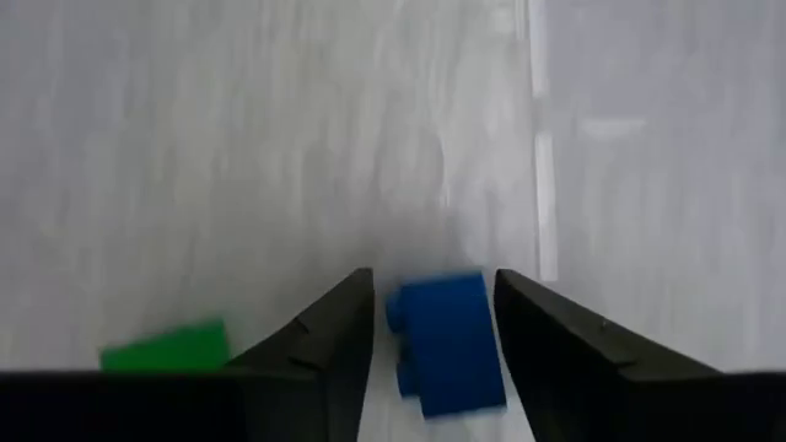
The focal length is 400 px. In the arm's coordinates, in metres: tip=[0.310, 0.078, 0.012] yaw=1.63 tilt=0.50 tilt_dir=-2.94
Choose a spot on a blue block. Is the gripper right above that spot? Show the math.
Blue block: pixel (445, 344)
Where the gripper would land: (432, 288)
Offset right in the picture: about 0.002 m
Offset up in the picture: about -0.013 m
Picture right, in the arm's axes = (cos(yaw), sin(yaw)) = (cos(1.63), sin(1.63)) = (-0.059, 0.998)
Picture up, in the arm's axes = (-sin(yaw), cos(yaw)) = (-0.998, -0.059)
Move = offset right * picture right + offset up * picture up = 0.002 * (-0.059, 0.998) + (-0.013) * (-0.998, -0.059) = (0.013, 0.003) m
Target = tip + move = (0.310, 0.078) + (0.013, 0.003) = (0.323, 0.081) m
Distance to move = sqrt(0.013^2 + 0.003^2) = 0.013 m
Lined up (within 0.02 m)? 0.013 < 0.02, so yes
